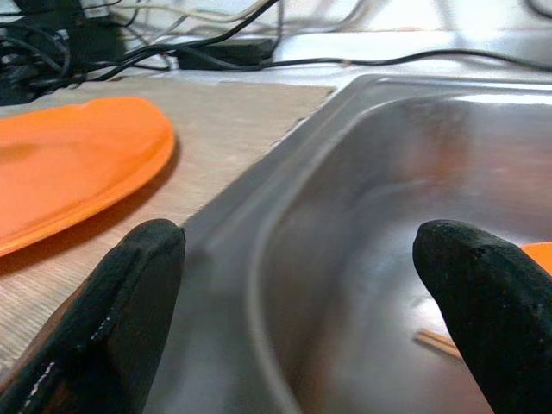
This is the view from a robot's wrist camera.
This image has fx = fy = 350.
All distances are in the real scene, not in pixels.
dist the point at (479, 67) to the point at (194, 240)	390 mm
the point at (479, 67) depth	384 mm
depth at the point at (493, 14)	372 mm
